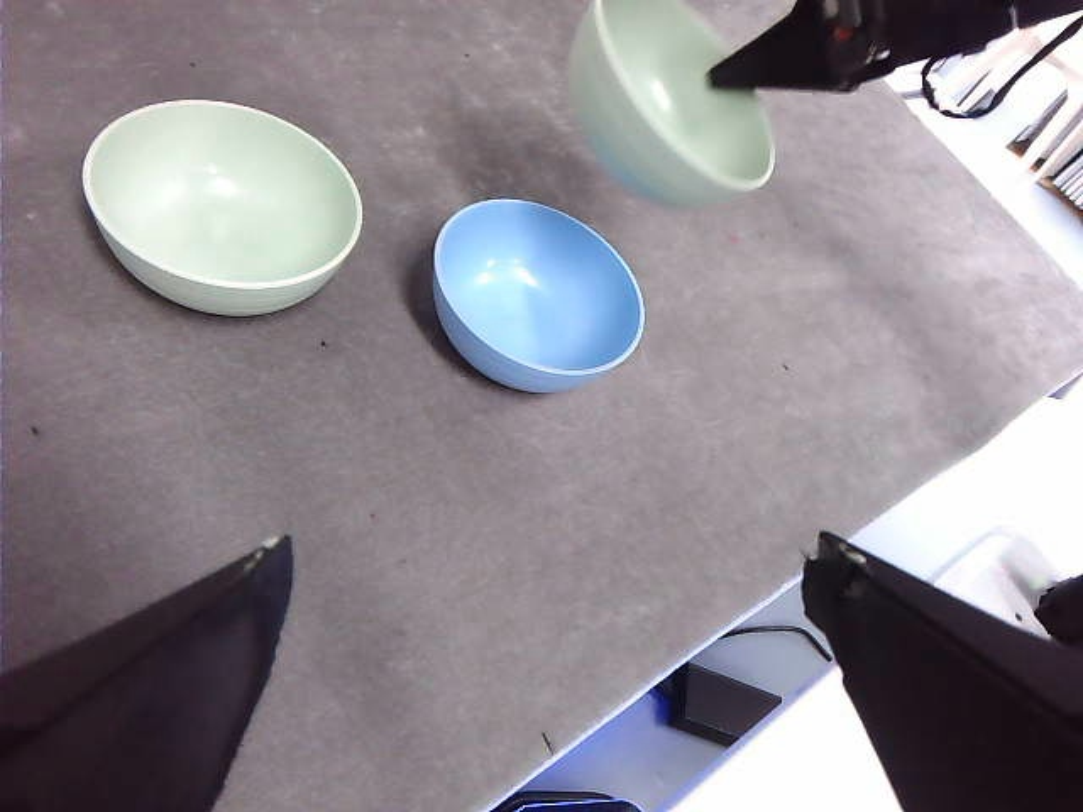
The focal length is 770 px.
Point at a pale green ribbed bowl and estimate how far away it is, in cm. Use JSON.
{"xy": [669, 102], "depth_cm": 52.2}
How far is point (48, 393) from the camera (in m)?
0.378
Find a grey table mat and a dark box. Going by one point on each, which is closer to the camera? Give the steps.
Grey table mat: at (510, 510), depth ≈ 44.0 cm
Dark box: at (720, 701), depth ≈ 131.9 cm
Comparison: 44.0 < 131.9
Answer: grey table mat
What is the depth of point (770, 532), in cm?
50.7
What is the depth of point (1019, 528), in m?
0.657
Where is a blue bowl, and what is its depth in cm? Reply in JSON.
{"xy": [538, 293], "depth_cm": 53.3}
